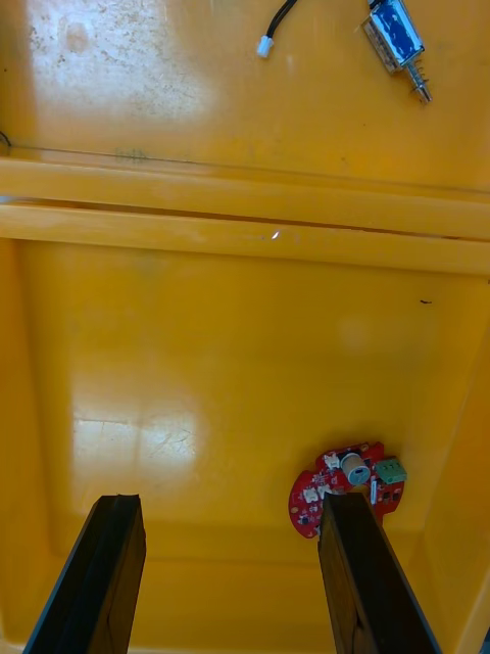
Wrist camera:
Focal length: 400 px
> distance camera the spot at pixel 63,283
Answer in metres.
about 0.249 m
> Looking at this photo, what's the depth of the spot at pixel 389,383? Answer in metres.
about 0.275 m
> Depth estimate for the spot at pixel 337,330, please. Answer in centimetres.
about 26.1 cm
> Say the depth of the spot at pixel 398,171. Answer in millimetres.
about 227 mm
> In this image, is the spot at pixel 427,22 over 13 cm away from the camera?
yes
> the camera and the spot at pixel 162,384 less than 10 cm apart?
no
